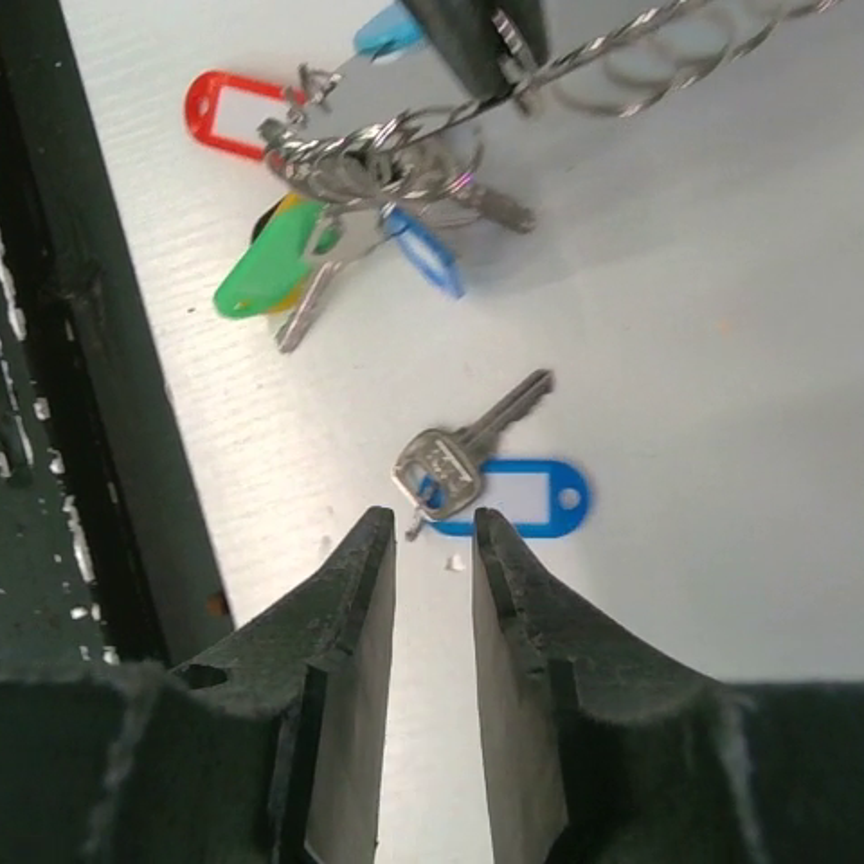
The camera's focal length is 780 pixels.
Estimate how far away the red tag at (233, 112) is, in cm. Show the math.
Physical span ≈ 2.3 cm
Endpoints: (222, 150), (244, 78)
Apparent span = √((244 − 222)² + (150 − 78)²) = 75 px
Depth = focal length × physical span ÷ apparent span = 780 × 2.3 ÷ 75 = 23.9 cm
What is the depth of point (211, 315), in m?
0.237
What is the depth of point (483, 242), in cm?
22.4
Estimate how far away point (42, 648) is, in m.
0.243
